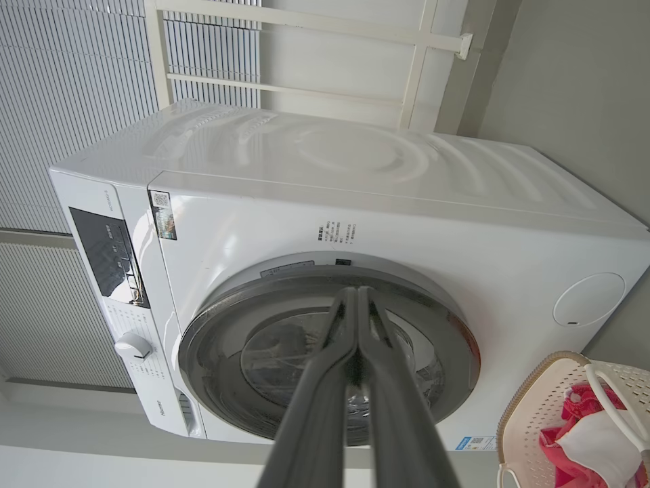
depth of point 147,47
approx. 1059 mm
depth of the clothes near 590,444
approx. 383 mm
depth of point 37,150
approx. 1267 mm
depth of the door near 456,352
approx. 450 mm
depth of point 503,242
approx. 390 mm
